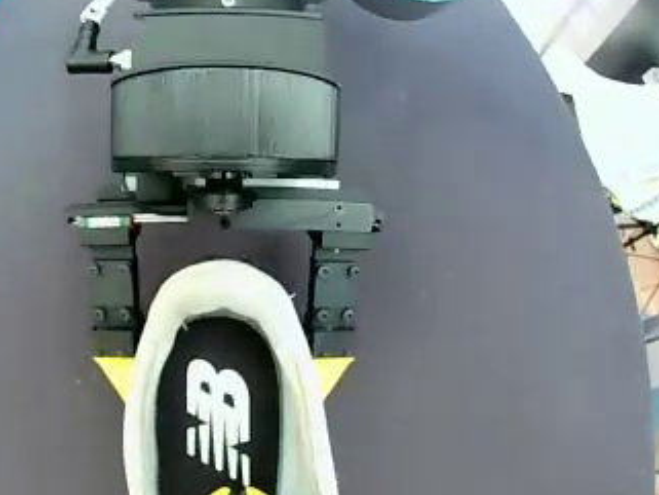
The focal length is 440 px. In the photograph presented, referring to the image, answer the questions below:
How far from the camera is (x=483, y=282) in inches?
11.99

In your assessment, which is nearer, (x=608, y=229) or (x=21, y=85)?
(x=21, y=85)

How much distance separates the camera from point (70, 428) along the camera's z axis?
0.193 meters

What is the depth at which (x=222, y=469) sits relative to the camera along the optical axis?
17.6 centimetres

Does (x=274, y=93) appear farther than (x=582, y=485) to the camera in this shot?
No

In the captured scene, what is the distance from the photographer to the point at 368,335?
26.3 centimetres

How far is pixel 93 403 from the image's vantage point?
20.3 centimetres

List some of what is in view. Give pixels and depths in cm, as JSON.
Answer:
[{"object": "dark insole", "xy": [220, 417], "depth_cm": 18.4}]

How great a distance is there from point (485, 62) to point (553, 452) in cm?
38.2

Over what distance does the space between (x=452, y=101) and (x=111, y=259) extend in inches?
12.94

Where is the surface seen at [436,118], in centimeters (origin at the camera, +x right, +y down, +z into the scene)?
(9.6, -11.4, 36.2)

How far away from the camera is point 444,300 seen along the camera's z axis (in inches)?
11.36

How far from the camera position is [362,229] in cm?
17.8

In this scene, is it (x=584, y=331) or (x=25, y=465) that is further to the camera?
(x=584, y=331)

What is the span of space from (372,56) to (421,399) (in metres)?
0.296

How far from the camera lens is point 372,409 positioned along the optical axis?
245 millimetres

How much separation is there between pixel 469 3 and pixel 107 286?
0.552 meters

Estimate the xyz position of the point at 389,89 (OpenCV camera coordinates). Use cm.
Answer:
(5.6, -13.9, 36.2)
